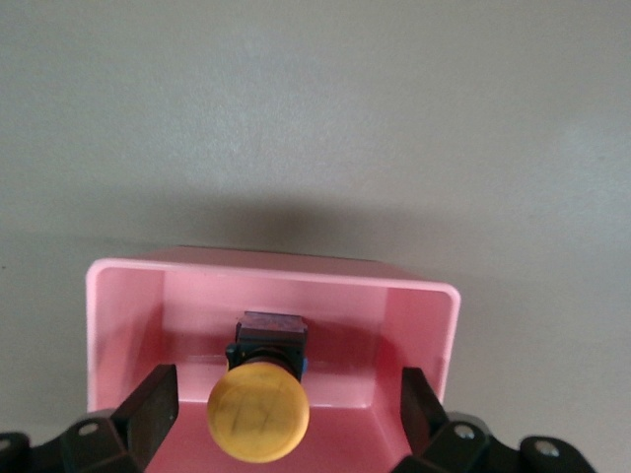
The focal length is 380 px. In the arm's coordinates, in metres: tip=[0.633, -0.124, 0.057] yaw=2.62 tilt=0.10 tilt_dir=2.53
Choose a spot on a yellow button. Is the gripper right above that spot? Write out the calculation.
Yellow button: at (258, 412)
Going straight down, the gripper lands at: (292, 376)
Gap right in the picture ~ -0.014 m
Gap up in the picture ~ -0.002 m
Picture right, in the arm's axes = (cos(yaw), sin(yaw)) = (cos(2.62), sin(2.62)) = (-0.867, 0.498)
Picture up, in the arm's axes = (-sin(yaw), cos(yaw)) = (-0.498, -0.867)
Move = gap right * picture right + gap up * picture up = -0.014 * (-0.867, 0.498) + (-0.002) * (-0.498, -0.867) = (0.013, -0.005) m
New position = tip + move = (0.633, -0.124) + (0.013, -0.005) = (0.646, -0.129) m
Distance to move = sqrt(0.013**2 + (-0.005)**2) = 0.014 m
Lined up (within 0.02 m)? 0.014 < 0.02, so yes
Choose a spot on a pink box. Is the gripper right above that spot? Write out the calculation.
Pink box: at (129, 297)
Going straight down, the gripper lands at: (292, 376)
Gap right in the picture ~ -0.070 m
Gap up in the picture ~ 0.034 m
Picture right, in the arm's axes = (cos(yaw), sin(yaw)) = (cos(2.62), sin(2.62)) = (-0.867, 0.498)
Picture up, in the arm's axes = (-sin(yaw), cos(yaw)) = (-0.498, -0.867)
Move = gap right * picture right + gap up * picture up = -0.070 * (-0.867, 0.498) + 0.034 * (-0.498, -0.867) = (0.044, -0.064) m
New position = tip + move = (0.633, -0.124) + (0.044, -0.064) = (0.677, -0.188) m
Distance to move = sqrt(0.044**2 + (-0.064)**2) = 0.078 m
Lined up (within 0.02 m)? 0.078 >= 0.02, so no
